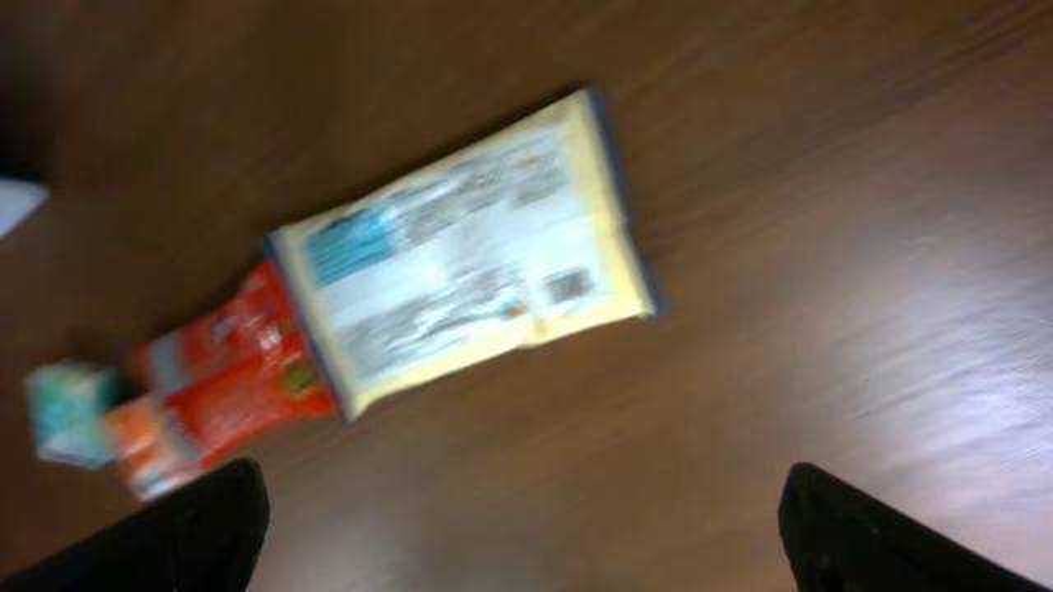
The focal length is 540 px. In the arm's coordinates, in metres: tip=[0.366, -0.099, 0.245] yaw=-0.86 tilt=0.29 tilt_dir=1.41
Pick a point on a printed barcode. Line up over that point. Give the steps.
Printed barcode: pixel (568, 286)
Going straight down, the gripper lands at: (597, 278)
Offset right in the image ≈ -0.017 m
Offset up in the image ≈ -0.006 m
Image right, in the arm's axes = (cos(yaw), sin(yaw)) = (cos(-0.86), sin(-0.86)) = (0.652, -0.758)
Image up, in the arm's axes = (-sin(yaw), cos(yaw)) = (0.758, 0.652)
Move = offset right × image right + offset up × image up = -0.017 × (0.652, -0.758) + (-0.006) × (0.758, 0.652) = (-0.016, 0.009) m
Goal = tip + move = (0.366, -0.099) + (-0.016, 0.009) = (0.350, -0.090) m
Length of the move = √((-0.016)² + 0.009²) = 0.018 m
Lined up before moving (within 0.02 m)? 0.018 < 0.02, so yes
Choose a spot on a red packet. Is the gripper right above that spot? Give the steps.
Red packet: pixel (227, 375)
Going straight down, the gripper lands at: (597, 278)
Offset right in the image ≈ -0.251 m
Offset up in the image ≈ -0.078 m
Image right, in the arm's axes = (cos(yaw), sin(yaw)) = (cos(-0.86), sin(-0.86)) = (0.652, -0.758)
Image up, in the arm's axes = (-sin(yaw), cos(yaw)) = (0.758, 0.652)
Move = offset right × image right + offset up × image up = -0.251 × (0.652, -0.758) + (-0.078) × (0.758, 0.652) = (-0.223, 0.139) m
Goal = tip + move = (0.366, -0.099) + (-0.223, 0.139) = (0.143, 0.040) m
Length of the move = √((-0.223)² + 0.139²) = 0.263 m
Lined up (within 0.02 m)? 0.263 ≥ 0.02, so no
